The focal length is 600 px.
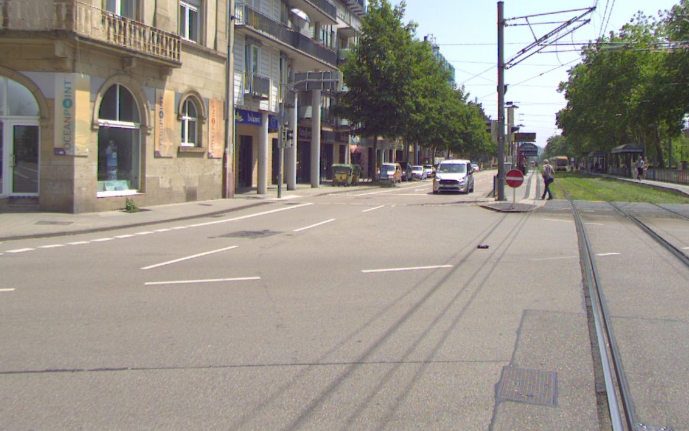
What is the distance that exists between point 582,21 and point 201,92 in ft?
50.3

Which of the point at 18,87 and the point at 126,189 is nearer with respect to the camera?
the point at 18,87

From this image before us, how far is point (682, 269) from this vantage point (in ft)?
28.8

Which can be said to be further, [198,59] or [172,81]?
[198,59]

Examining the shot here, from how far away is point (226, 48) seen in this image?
23.9 m

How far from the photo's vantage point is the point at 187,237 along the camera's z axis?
13027 millimetres

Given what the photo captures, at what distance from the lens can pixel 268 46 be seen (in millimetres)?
28275

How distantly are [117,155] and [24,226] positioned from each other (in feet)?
30.3

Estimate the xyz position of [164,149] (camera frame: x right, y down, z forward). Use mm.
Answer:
(-6159, -2176, 20273)

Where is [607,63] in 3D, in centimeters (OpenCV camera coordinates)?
(3070, -1714, 7101)

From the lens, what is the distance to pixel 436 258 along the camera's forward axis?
31.8 feet

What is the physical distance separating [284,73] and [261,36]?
14.5ft

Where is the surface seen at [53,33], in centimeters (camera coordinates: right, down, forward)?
(-758, -455, 1503)

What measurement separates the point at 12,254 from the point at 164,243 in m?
2.70

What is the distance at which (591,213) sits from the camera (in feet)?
60.1

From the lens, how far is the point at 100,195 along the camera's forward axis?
17.4 metres

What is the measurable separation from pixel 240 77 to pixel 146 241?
14786mm

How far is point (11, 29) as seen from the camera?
1490 cm

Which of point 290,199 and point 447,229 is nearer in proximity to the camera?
point 447,229

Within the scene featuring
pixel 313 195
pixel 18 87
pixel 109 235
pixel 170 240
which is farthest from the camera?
pixel 313 195

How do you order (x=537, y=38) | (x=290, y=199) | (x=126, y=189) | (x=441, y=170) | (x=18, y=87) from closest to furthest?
(x=18, y=87) < (x=126, y=189) < (x=537, y=38) < (x=290, y=199) < (x=441, y=170)

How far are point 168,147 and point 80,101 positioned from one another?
172 inches

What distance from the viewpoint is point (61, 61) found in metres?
15.5
